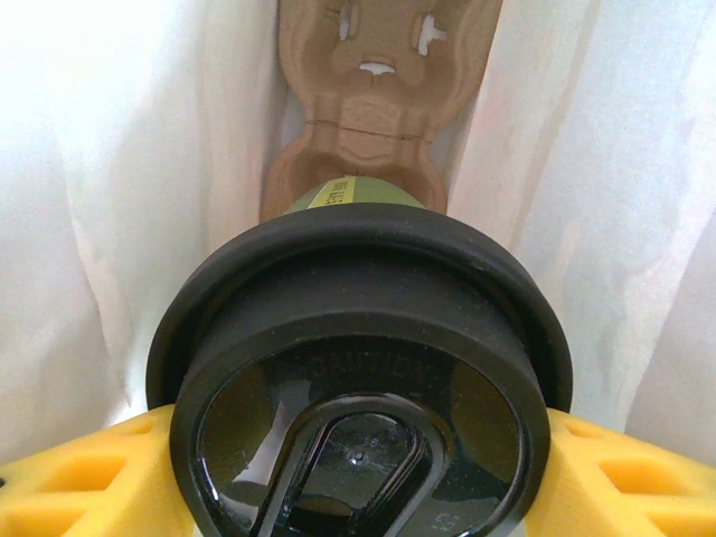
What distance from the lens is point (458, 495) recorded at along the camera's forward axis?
8.1 centimetres

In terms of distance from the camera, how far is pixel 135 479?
67 mm

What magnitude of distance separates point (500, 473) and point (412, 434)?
0.059 feet

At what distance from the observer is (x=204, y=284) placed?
3.03 inches

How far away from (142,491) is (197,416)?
0.013 m

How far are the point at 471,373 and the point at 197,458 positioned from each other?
0.049 metres

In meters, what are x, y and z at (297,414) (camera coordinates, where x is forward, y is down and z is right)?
(0.075, 0.025, -0.009)

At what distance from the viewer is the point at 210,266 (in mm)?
76

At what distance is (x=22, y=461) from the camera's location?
0.068m

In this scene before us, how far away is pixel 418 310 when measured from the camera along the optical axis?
0.065 m

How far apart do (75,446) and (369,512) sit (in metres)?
0.054

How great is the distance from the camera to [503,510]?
0.267ft

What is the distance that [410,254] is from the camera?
76 mm

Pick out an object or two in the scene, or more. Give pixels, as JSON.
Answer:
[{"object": "white-lined bag", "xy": [101, 168]}]

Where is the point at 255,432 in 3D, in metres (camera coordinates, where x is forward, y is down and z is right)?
(0.076, 0.028, -0.017)
